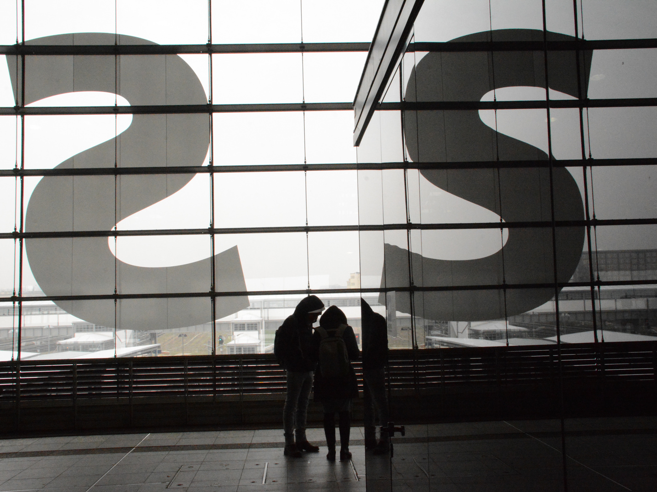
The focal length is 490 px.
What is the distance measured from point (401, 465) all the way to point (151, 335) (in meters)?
7.53

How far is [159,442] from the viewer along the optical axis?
20.7ft

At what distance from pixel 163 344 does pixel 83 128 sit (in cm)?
427

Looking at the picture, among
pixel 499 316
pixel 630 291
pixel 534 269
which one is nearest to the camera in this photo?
pixel 630 291

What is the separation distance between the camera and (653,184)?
56cm

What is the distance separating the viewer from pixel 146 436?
22.3 feet

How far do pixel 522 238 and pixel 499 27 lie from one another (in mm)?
462

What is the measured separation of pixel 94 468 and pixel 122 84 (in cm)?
691

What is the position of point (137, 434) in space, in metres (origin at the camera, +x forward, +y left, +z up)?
(6.97, 2.75, -2.71)

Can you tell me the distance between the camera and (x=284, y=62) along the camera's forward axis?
370 inches

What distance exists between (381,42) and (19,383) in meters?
7.93

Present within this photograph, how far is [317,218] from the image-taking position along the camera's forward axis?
9.17 metres

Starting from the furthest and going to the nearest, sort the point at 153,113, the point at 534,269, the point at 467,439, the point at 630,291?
the point at 153,113 → the point at 467,439 → the point at 534,269 → the point at 630,291

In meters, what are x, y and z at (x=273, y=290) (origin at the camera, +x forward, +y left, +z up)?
(9.06, 1.02, -0.83)

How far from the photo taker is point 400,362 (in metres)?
2.23

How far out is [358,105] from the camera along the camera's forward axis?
4.30 meters

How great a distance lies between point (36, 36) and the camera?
916 cm

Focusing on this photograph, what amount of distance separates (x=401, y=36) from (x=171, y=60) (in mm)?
8135

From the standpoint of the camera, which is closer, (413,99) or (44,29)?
(413,99)

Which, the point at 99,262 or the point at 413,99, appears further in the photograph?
the point at 99,262

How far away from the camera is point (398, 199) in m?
2.27

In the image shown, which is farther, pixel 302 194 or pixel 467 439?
pixel 302 194

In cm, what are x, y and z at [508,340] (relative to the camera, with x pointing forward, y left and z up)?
(102, -38, -20)
